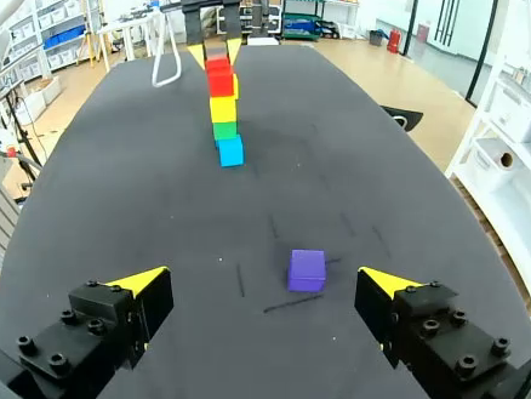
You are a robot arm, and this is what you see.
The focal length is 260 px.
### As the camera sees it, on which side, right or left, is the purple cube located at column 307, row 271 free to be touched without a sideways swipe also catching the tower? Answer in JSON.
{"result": "right"}

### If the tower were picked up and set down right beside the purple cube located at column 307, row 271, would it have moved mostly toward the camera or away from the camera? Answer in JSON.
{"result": "toward the camera"}

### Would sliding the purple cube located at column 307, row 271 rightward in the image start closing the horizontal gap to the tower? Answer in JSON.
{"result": "no"}

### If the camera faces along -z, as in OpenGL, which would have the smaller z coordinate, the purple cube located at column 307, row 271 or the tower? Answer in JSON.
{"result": "the tower"}

